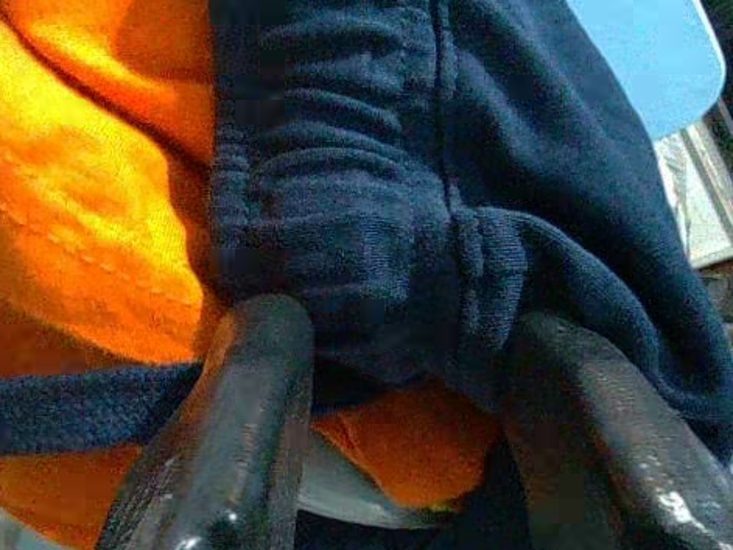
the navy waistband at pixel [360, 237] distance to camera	9.9 cm
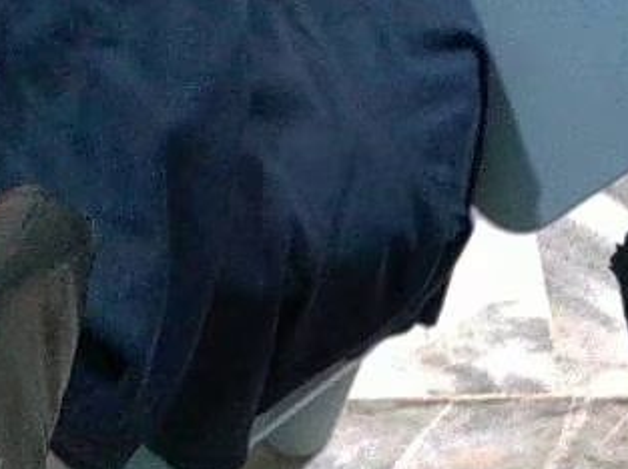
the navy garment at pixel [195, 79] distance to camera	31.6 cm
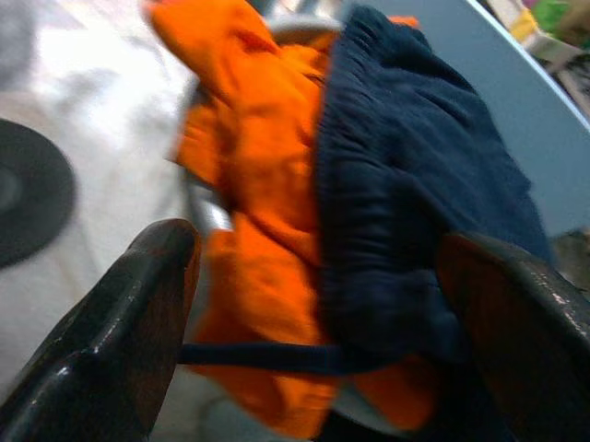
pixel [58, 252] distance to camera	67.4 cm
